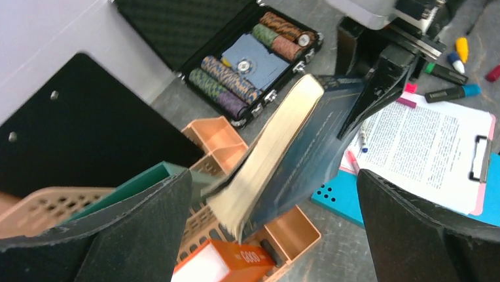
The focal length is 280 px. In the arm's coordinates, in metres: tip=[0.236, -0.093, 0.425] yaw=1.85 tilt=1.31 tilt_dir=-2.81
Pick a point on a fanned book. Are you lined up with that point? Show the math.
Fanned book: at (290, 161)
Going straight down, the gripper lands at: (319, 236)
Gap right in the picture: about 0.001 m
Gap up in the picture: about 0.028 m
Picture right, in the arm's axes = (cos(yaw), sin(yaw)) = (cos(1.85), sin(1.85)) = (-0.276, 0.961)
Picture up, in the arm's axes = (-sin(yaw), cos(yaw)) = (-0.961, -0.276)
Move = gap right * picture right + gap up * picture up = 0.001 * (-0.276, 0.961) + 0.028 * (-0.961, -0.276) = (-0.027, -0.007) m
New position = tip + move = (0.236, -0.093) + (-0.027, -0.007) = (0.209, -0.100) m
Distance to move = sqrt((-0.027)^2 + (-0.007)^2) = 0.028 m
Lined up (within 0.02 m)? 0.028 >= 0.02, so no
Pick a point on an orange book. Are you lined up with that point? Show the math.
Orange book: at (226, 266)
Going straight down, the gripper lands at: (319, 236)
Gap right in the picture: about -0.080 m
Gap up in the picture: about -0.043 m
Picture right, in the arm's axes = (cos(yaw), sin(yaw)) = (cos(1.85), sin(1.85)) = (-0.276, 0.961)
Picture up, in the arm's axes = (-sin(yaw), cos(yaw)) = (-0.961, -0.276)
Move = gap right * picture right + gap up * picture up = -0.080 * (-0.276, 0.961) + (-0.043) * (-0.961, -0.276) = (0.063, -0.065) m
New position = tip + move = (0.236, -0.093) + (0.063, -0.065) = (0.299, -0.158) m
Distance to move = sqrt(0.063^2 + (-0.065)^2) = 0.091 m
Lined up (within 0.02 m)? 0.091 >= 0.02, so no
